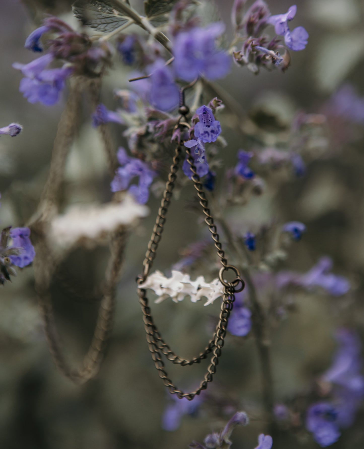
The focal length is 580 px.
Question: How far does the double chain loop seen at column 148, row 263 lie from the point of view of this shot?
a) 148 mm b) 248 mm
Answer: a

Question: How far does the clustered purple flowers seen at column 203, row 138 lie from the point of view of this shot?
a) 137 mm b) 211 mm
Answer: a

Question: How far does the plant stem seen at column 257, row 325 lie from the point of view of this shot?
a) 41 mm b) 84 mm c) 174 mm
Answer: c

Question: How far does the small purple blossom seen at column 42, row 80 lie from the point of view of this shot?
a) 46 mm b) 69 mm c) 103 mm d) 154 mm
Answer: d

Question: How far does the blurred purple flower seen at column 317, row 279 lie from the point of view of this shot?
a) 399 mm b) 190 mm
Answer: b

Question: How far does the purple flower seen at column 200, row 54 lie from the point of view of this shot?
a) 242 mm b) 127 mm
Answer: b

